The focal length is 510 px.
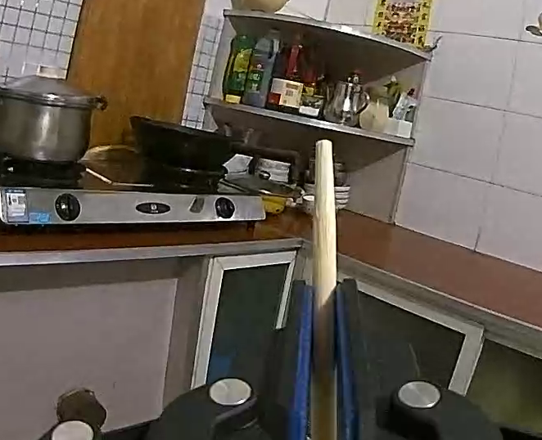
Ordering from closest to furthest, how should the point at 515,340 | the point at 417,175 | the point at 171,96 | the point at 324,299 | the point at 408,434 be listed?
1. the point at 408,434
2. the point at 324,299
3. the point at 515,340
4. the point at 171,96
5. the point at 417,175

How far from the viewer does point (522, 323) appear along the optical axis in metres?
0.96

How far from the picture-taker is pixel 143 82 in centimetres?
150.6

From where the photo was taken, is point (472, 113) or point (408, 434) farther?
point (472, 113)

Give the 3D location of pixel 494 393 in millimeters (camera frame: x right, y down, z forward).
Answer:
(508, 417, 1049)

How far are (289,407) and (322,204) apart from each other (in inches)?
2.86

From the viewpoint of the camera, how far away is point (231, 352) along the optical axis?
4.355ft

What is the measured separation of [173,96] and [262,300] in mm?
729

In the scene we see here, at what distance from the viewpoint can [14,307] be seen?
893mm

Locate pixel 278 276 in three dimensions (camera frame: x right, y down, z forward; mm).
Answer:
(20, 151, 1362)

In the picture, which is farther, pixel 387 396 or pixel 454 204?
pixel 454 204

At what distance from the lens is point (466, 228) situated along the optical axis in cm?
164.1

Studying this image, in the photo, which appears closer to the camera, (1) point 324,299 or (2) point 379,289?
(1) point 324,299

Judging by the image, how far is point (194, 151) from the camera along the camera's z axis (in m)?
1.28

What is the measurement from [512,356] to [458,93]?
3.246ft

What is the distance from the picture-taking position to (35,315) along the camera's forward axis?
0.94 metres

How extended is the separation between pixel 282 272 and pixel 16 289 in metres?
0.71

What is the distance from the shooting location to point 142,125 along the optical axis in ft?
4.12

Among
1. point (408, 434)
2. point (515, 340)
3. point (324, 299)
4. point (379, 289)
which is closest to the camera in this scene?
point (408, 434)

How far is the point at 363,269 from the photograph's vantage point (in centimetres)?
124.1

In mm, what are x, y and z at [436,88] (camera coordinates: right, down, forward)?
(589, -466, 1695)

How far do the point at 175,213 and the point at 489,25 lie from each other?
1235mm

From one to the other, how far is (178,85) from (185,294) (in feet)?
2.43
